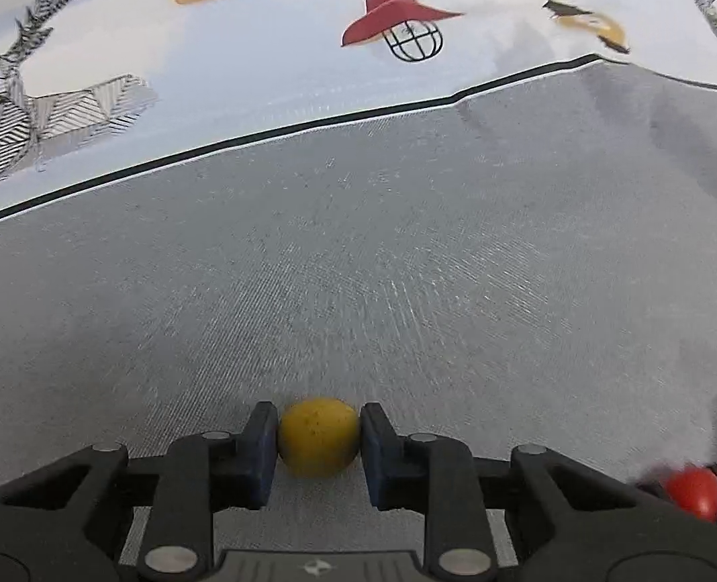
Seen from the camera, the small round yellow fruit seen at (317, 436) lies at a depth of 128 millimeters.
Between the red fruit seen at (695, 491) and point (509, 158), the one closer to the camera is the red fruit seen at (695, 491).
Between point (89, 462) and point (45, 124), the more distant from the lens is point (45, 124).
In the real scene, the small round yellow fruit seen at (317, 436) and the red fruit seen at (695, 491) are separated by 152 millimeters, point to point.
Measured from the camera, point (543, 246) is 211 millimeters away.
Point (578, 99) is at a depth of 245 millimeters.
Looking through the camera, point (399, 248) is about 205 millimeters away.
